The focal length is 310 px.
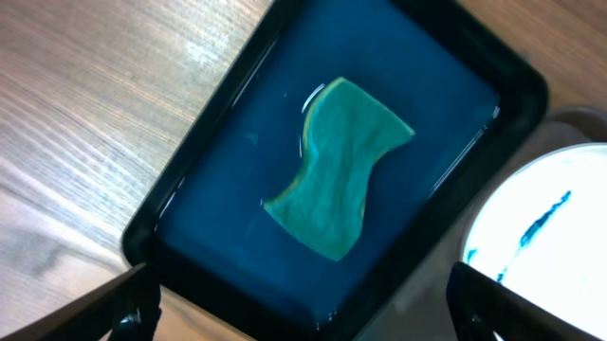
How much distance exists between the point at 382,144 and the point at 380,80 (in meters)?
0.055

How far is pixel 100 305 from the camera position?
0.226ft

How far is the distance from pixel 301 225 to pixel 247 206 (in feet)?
0.170

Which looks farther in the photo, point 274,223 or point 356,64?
point 274,223

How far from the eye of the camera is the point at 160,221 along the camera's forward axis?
0.817ft

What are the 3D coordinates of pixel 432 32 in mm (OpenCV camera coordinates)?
(92, -100, 221)

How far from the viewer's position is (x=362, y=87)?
0.233m

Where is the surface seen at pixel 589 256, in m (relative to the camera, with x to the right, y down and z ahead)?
(0.249, 0.074, 0.266)

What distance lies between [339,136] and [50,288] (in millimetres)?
276

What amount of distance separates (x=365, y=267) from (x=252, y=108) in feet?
0.531

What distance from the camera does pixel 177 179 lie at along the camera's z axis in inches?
9.54

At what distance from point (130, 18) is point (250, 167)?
0.138m

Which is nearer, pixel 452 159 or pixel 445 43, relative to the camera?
pixel 445 43

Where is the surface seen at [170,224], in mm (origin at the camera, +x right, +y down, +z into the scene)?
(-109, 44, 250)

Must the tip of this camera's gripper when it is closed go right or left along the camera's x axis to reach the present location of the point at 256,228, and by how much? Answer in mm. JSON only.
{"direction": "left", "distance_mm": 38}

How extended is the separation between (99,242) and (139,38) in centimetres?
16.6

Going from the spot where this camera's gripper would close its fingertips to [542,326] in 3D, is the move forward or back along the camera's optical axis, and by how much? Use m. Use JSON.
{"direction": "back", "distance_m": 0.036}

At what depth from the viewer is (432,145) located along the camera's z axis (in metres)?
0.243

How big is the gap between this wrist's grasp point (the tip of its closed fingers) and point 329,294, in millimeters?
188

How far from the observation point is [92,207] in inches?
9.72

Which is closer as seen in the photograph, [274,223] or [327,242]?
[327,242]

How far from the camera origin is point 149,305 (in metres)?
0.090

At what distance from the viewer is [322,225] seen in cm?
22.4

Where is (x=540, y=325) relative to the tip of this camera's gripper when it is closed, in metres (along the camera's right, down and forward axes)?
(0.047, -0.003, -0.035)

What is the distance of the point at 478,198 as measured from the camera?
0.833ft
